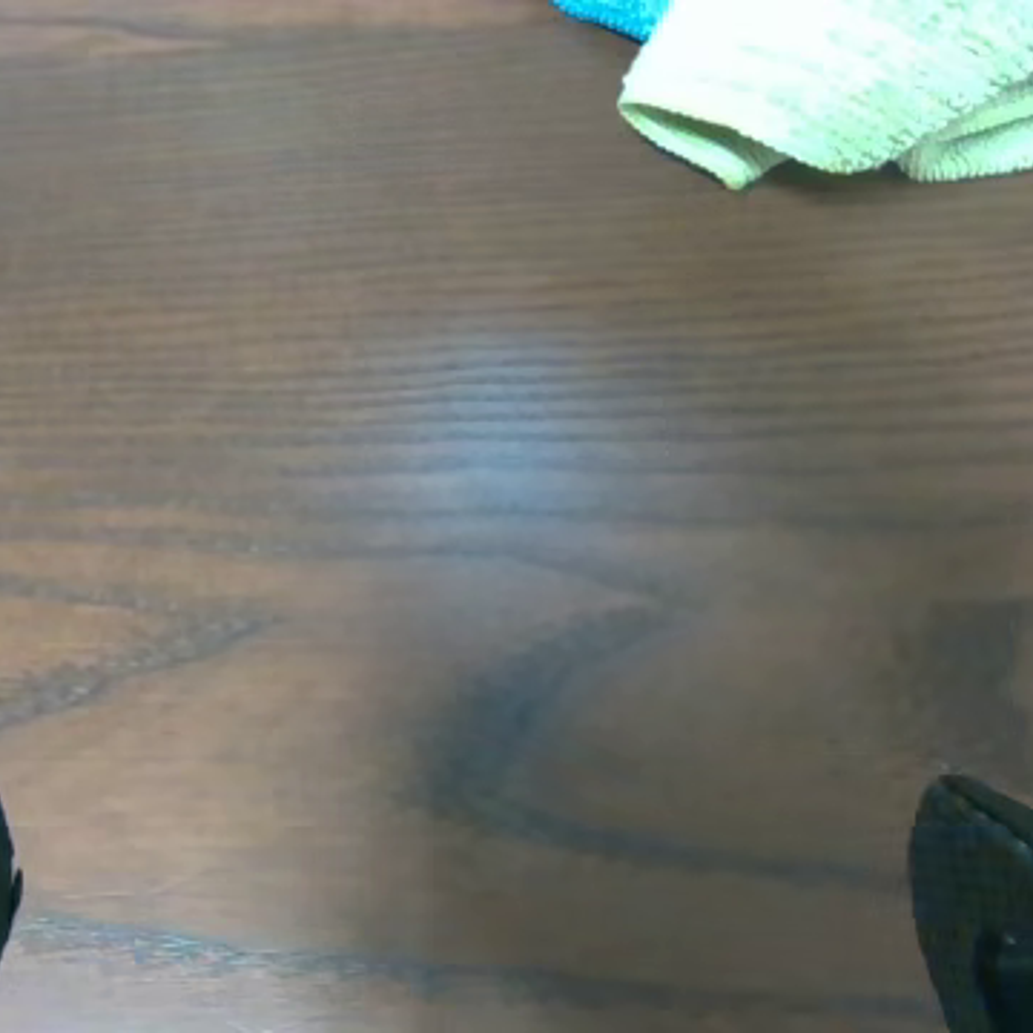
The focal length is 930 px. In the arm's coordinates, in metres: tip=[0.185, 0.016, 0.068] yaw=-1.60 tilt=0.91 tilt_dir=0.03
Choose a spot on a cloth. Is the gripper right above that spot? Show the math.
Cloth: pixel (956, 87)
Spot straight below the gripper: (482, 917)
Offset right in the image: about 0.111 m
Offset up in the image: about 0.171 m
Image right, in the arm's axes = (cos(yaw), sin(yaw)) = (cos(-1.60), sin(-1.60)) = (-0.029, -1.000)
Image up, in the arm's axes = (-sin(yaw), cos(yaw)) = (1.000, -0.029)
Move = offset right * image right + offset up * image up = 0.111 * (-0.029, -1.000) + 0.171 * (1.000, -0.029) = (0.168, -0.116) m
Target = tip + move = (0.185, 0.016) + (0.168, -0.116) = (0.353, -0.100) m
Length of the move = sqrt(0.168^2 + (-0.116)^2) = 0.204 m
Lined up (within 0.02 m)? 0.204 >= 0.02, so no
